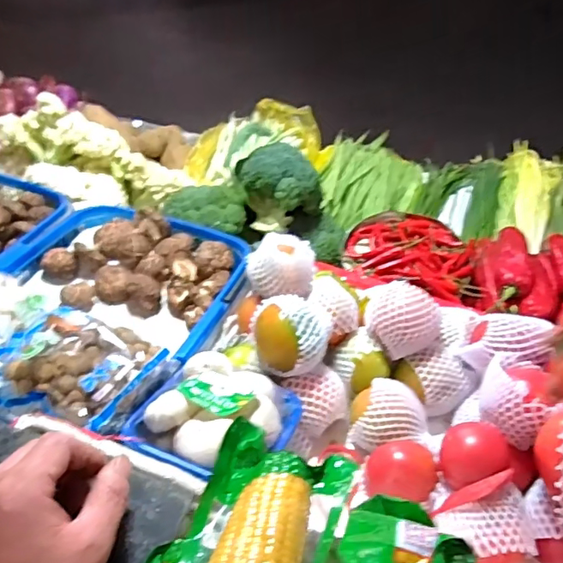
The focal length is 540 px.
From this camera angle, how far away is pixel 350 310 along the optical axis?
568 millimetres

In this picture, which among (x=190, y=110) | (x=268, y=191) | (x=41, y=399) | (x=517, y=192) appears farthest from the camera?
(x=190, y=110)

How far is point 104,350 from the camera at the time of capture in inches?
18.35

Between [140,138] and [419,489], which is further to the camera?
[140,138]

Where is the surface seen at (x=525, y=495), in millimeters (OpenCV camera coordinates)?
(214, 188, 454)

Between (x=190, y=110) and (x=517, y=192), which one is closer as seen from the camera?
(x=517, y=192)

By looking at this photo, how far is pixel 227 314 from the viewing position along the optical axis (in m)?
0.603

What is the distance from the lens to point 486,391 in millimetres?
495

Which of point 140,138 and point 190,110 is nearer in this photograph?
point 140,138

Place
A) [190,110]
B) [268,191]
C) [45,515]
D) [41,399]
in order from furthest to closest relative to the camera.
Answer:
[190,110]
[268,191]
[41,399]
[45,515]

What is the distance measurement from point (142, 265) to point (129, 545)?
366 millimetres

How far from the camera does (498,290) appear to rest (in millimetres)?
718

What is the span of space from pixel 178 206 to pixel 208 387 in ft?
1.176

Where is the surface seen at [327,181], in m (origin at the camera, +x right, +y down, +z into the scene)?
(0.089, -0.189, 1.058)

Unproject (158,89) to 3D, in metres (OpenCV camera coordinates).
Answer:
(-0.599, -0.923, 2.743)

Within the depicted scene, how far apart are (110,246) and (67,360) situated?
0.258 meters

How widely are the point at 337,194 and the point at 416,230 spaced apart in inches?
10.40

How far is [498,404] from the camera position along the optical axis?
468mm

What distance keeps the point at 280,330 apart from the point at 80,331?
0.177 meters

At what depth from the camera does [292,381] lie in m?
0.523

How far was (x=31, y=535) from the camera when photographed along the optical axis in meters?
0.275

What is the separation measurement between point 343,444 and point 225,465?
0.221 metres

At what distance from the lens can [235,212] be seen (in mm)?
758
